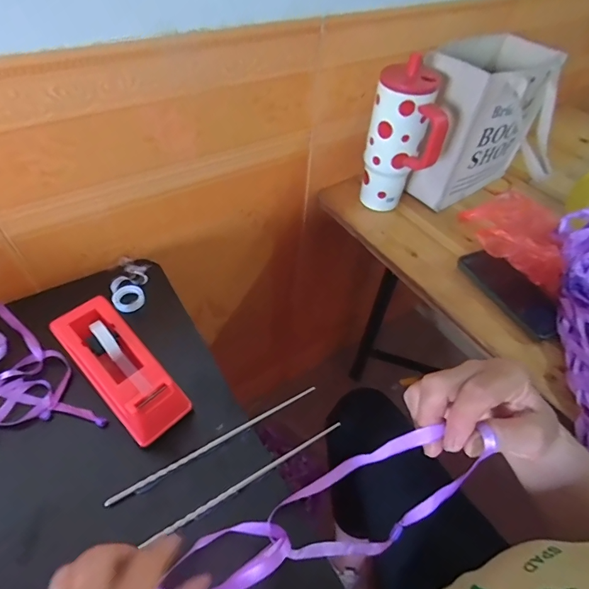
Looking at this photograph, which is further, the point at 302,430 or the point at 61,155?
the point at 302,430

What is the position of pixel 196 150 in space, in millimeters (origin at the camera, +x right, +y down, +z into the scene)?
(-143, -210, 559)

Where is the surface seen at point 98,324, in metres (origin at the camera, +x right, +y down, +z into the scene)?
(-0.193, 0.029, 0.377)

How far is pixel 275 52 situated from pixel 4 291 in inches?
18.40

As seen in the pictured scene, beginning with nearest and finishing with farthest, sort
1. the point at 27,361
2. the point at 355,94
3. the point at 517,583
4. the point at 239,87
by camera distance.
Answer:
1. the point at 517,583
2. the point at 27,361
3. the point at 239,87
4. the point at 355,94

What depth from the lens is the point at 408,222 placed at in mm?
682

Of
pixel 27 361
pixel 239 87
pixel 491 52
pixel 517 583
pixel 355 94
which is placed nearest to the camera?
pixel 517 583

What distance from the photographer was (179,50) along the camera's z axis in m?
0.443

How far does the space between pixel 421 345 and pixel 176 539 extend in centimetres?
90.3

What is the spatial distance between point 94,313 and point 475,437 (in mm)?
372

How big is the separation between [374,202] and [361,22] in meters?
0.349

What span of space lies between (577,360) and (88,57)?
670mm

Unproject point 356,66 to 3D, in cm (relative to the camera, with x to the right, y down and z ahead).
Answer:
(10.0, -36.8, 61.7)

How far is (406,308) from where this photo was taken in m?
0.981

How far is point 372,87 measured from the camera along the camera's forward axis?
2.062 feet

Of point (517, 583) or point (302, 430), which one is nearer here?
point (517, 583)

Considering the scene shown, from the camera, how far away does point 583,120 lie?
1.089 m

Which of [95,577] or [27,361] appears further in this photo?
[27,361]

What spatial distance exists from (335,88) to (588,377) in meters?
0.574

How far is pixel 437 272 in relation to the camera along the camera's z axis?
0.589 metres

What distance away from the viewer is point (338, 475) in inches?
13.47

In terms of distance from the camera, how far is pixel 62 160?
1.444ft

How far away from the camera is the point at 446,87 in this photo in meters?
0.584
